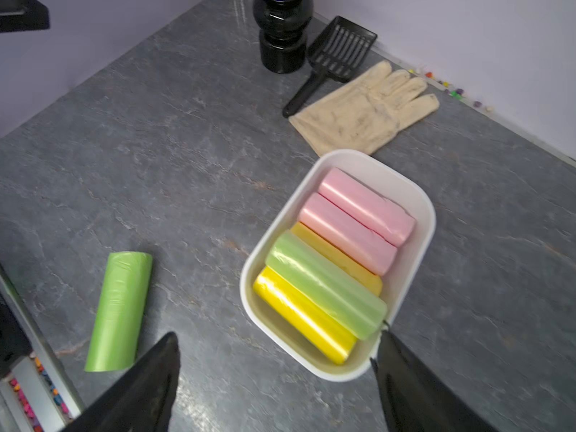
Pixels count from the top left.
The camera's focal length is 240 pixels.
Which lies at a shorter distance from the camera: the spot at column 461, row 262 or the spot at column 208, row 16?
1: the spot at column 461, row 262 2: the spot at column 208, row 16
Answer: 1
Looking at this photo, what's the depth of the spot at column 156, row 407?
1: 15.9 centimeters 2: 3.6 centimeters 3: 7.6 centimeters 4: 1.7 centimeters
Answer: 3
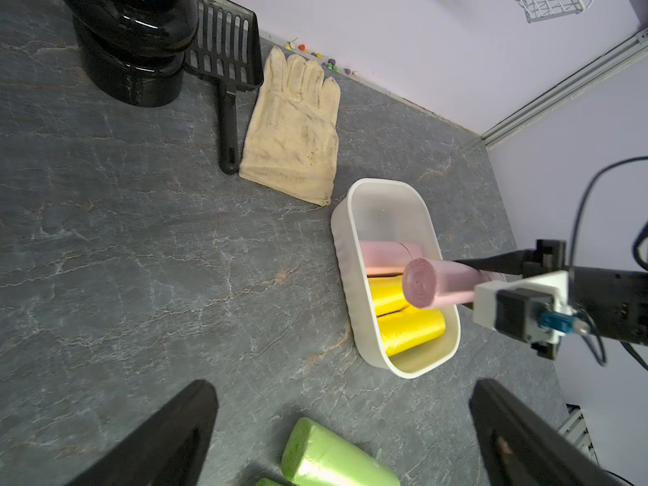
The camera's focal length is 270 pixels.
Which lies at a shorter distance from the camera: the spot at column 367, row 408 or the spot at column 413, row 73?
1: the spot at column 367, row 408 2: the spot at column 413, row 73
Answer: 1
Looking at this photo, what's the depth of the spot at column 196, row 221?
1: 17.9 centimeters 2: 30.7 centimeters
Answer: 2
